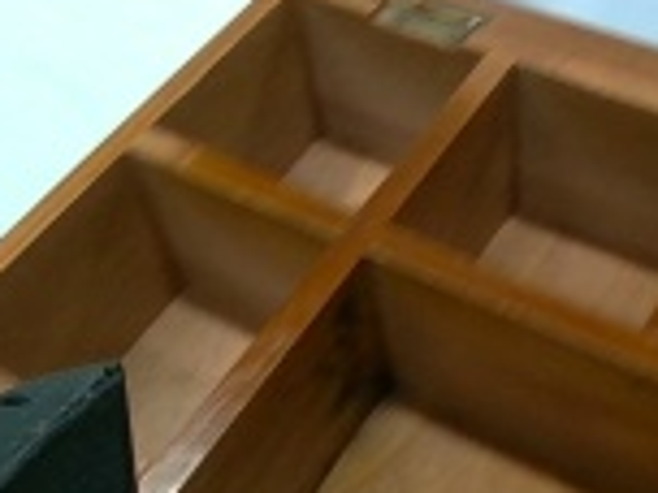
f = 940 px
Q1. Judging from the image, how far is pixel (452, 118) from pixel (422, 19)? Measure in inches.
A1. 1.5 inches

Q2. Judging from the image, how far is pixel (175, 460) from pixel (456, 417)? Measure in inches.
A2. 2.8 inches

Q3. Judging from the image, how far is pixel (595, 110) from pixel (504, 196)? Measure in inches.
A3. 1.6 inches

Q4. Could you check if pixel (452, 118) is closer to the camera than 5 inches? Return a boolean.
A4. false

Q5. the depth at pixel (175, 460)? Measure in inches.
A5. 6.6 inches

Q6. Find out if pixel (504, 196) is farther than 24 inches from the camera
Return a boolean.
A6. false

